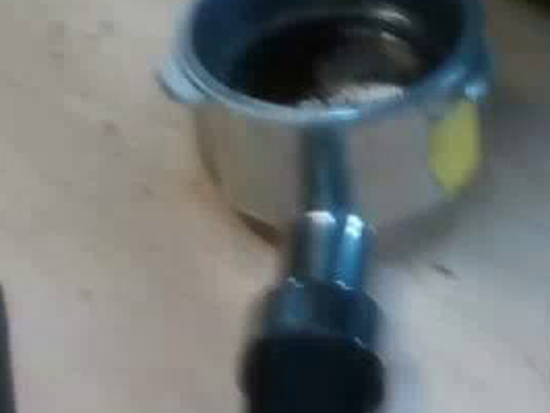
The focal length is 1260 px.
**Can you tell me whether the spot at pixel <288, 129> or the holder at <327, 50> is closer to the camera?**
The spot at pixel <288, 129>.

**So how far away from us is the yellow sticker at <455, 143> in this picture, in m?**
0.229 m.

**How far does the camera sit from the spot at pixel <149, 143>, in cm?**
26.8 cm.

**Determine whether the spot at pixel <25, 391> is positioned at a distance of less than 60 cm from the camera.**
Yes.

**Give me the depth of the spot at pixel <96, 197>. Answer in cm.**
25.9 cm.

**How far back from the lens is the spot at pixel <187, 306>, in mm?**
243 mm.

